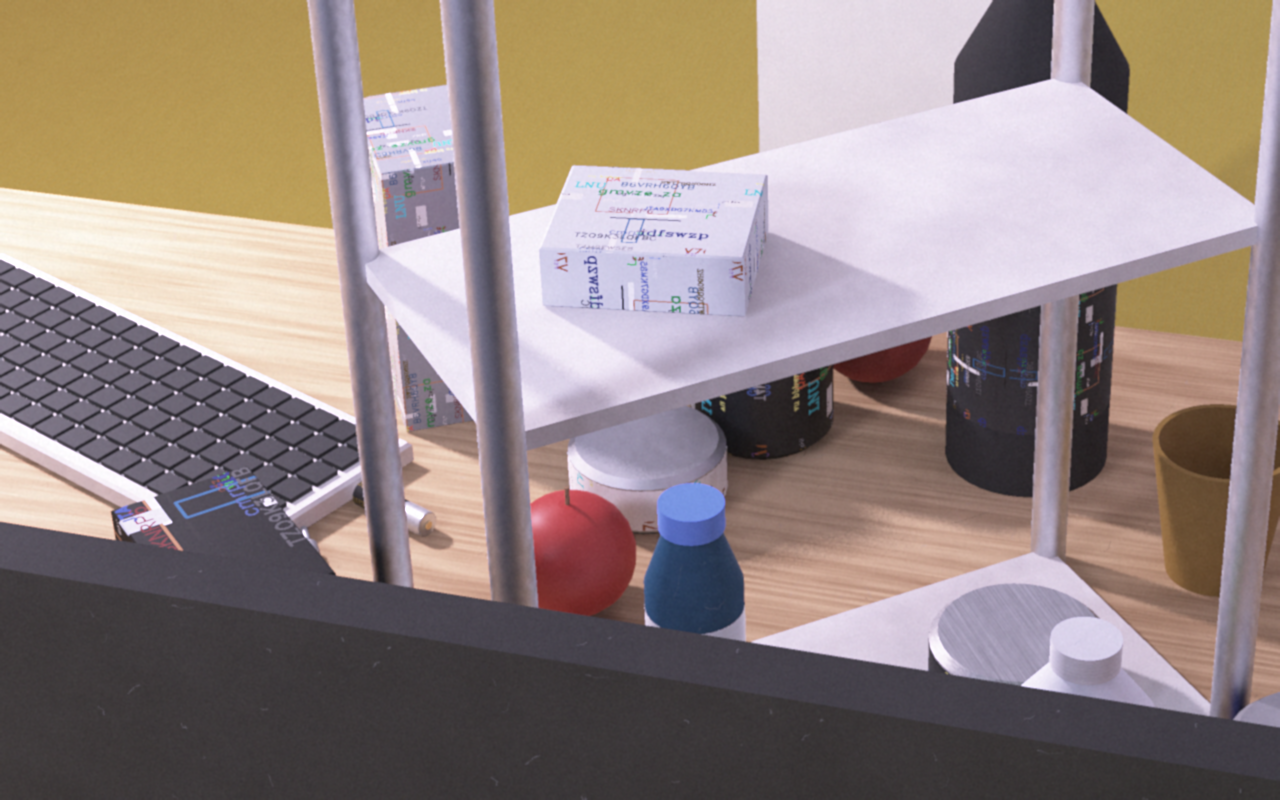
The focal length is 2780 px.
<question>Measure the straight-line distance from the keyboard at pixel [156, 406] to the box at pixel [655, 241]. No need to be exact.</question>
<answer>Just about 0.5 metres.</answer>
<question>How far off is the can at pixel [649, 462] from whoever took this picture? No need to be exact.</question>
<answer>It's 1.5 metres away.</answer>
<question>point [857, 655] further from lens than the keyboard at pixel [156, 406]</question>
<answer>No</answer>
